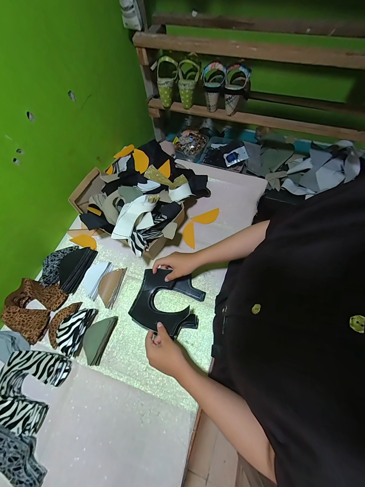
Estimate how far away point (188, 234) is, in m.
0.666
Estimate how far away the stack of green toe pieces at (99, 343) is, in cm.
52.3
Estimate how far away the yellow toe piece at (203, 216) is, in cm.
69.4
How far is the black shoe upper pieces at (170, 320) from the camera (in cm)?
53.6
